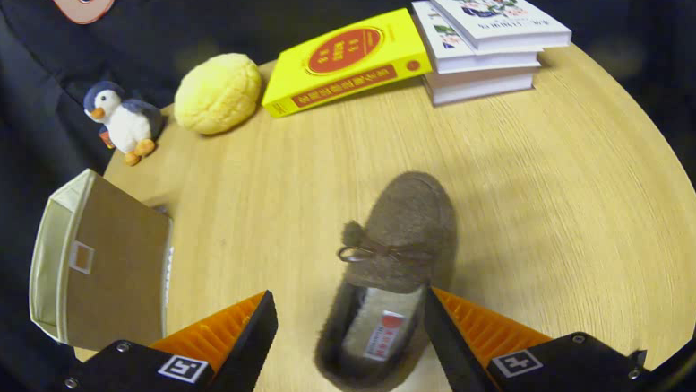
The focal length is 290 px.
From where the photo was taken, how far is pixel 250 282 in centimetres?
32.8

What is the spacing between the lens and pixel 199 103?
1.353 ft

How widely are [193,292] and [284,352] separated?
16.3 centimetres

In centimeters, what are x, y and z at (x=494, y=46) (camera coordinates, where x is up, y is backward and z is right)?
(21.8, -29.8, 19.0)

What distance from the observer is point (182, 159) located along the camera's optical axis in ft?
1.615

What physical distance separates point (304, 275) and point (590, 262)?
1.018ft

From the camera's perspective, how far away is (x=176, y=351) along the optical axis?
81 mm

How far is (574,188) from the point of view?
10.25 inches

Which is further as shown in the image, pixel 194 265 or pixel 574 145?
pixel 194 265

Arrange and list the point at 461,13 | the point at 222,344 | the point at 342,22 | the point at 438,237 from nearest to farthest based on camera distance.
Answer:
1. the point at 222,344
2. the point at 438,237
3. the point at 461,13
4. the point at 342,22

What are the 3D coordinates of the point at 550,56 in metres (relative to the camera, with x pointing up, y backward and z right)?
(0.265, -0.356, 0.345)

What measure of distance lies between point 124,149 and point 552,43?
850mm

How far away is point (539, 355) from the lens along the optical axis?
0.219ft

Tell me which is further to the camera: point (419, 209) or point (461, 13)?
point (461, 13)

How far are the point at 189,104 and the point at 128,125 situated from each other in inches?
9.42

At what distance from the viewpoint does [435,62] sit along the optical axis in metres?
0.339

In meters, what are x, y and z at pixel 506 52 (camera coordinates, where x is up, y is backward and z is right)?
(0.212, -0.304, 0.209)

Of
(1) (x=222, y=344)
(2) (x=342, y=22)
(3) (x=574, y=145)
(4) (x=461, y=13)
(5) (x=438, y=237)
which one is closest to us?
(1) (x=222, y=344)

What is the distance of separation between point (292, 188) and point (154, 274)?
257 millimetres

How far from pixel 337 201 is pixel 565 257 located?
0.266 m

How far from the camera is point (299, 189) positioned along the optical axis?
0.373 m

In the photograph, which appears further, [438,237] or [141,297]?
[141,297]

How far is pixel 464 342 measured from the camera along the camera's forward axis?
0.307 ft
